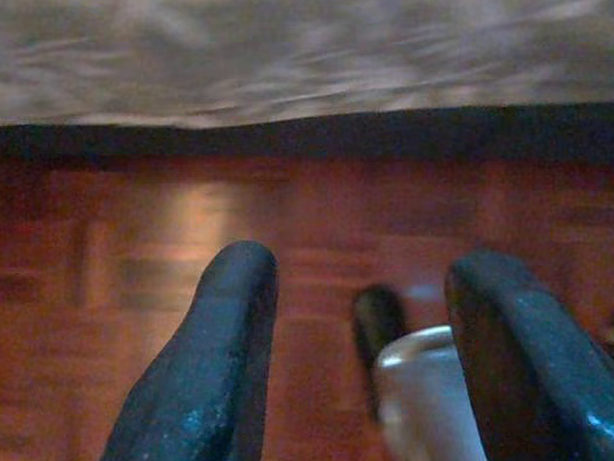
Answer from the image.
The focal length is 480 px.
I'd like the distance from the camera to point 93,26. Give it in centimeters. A rough figure will do.
Answer: 31
What's the 3D distance point 85,69 to point 593,352 (centimeters)? A rough figure will do.
Answer: 39
Camera distance of point 308,63 (centimeters)? A rough figure will do.
Answer: 35
Please tell me the depth of point 419,42 as seen from the camera. Give it in centimeters. A rough figure will do.
Answer: 31
